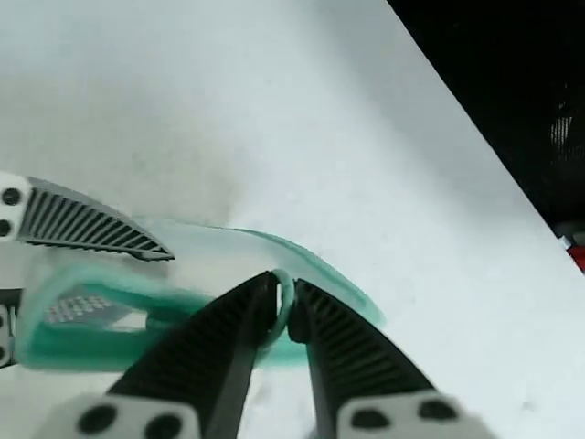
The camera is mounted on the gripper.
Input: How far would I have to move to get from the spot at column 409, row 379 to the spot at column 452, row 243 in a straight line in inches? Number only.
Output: 13.7
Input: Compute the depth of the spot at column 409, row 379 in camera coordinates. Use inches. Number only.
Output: 3.3
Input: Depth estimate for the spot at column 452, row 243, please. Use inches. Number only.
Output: 16.1
